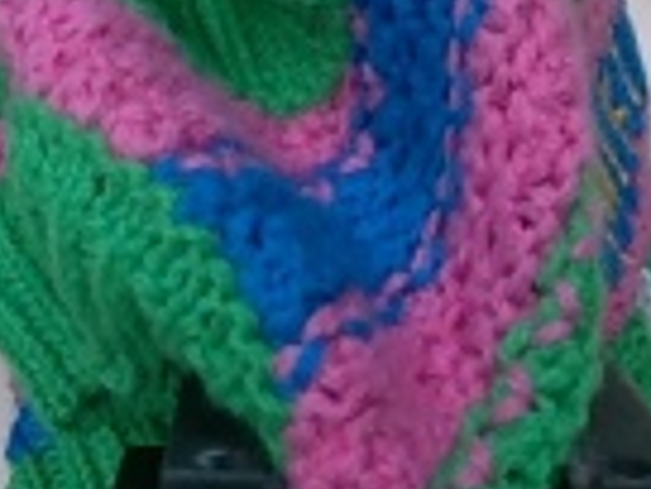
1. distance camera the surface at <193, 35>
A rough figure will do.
10 cm from the camera.
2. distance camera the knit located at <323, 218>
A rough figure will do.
9 cm from the camera.
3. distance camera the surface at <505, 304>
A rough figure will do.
8 cm from the camera.
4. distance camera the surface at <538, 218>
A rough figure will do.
8 cm from the camera.
